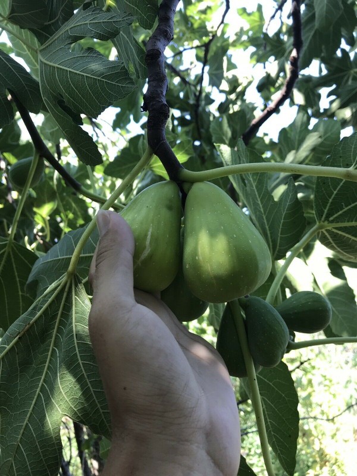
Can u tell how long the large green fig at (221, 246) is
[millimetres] 75 millimetres
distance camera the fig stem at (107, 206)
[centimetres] 43.8 centimetres
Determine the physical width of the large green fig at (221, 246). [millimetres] 50 millimetres
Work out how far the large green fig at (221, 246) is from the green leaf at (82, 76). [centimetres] 14.7 centimetres
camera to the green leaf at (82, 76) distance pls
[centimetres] 44.4 centimetres
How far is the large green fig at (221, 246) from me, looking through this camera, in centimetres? 41.4 centimetres
